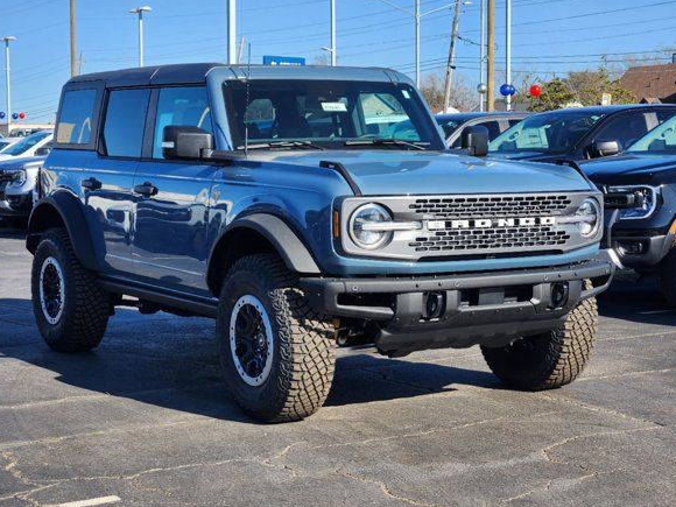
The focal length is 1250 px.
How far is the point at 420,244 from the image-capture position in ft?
20.3

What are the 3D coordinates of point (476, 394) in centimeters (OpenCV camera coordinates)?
(82, 84, 740)

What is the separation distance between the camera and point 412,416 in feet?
22.2

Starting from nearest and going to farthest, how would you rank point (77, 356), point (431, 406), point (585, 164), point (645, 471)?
point (645, 471), point (431, 406), point (77, 356), point (585, 164)

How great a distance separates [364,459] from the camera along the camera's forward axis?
583 cm

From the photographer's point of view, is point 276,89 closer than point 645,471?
No

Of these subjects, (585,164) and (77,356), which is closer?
(77,356)

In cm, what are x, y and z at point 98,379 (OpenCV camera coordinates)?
(-153, 81, 797)

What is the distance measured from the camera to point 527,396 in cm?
732

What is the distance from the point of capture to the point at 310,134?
7525 millimetres

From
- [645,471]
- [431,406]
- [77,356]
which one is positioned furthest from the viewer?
[77,356]

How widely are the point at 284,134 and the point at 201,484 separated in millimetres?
2653

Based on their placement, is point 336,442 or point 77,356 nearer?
point 336,442

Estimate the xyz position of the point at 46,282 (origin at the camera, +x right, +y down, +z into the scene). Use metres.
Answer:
(-2.13, 0.21, 9.08)

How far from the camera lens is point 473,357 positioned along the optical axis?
870 centimetres

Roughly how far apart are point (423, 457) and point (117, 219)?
10.4 ft

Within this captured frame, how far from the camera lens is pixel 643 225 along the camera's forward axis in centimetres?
1023

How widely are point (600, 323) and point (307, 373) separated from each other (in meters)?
4.61

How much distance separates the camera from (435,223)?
6.22 m

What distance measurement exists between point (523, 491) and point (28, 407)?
3.12 meters

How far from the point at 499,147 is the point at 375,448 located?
8.25m

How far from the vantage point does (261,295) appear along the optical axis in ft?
21.0

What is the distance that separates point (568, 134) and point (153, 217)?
21.9 feet
